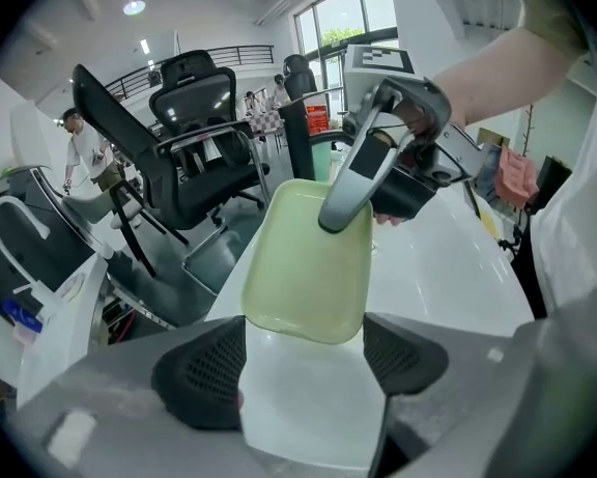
Estimate, in the real 3D scene, the distance from pixel x=260, y=117 to pixel x=275, y=115. Measure in inches. Number only.
Answer: 8.1
Now find how far pixel x=407, y=160 is from pixel x=374, y=138. Measure in inches. Number only.
Answer: 2.4
what is distance of pixel x=256, y=116 to the camera
Measure in inches. Number only.
Answer: 71.8
what depth is pixel x=302, y=195 at
Measure in inches. Number only.
Answer: 5.0
Report the depth value at pixel x=275, y=115. Measure in inches. Number only.
Answer: 72.1
